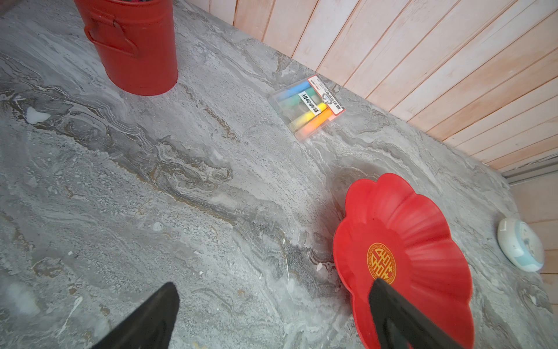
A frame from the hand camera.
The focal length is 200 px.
Would turning the camera right reduce the error in centring the gold emblem?
Answer:
Yes.
To put the gold emblem dead centre, is aiming the camera a bit more to the right the correct fix?
Answer:
Yes.
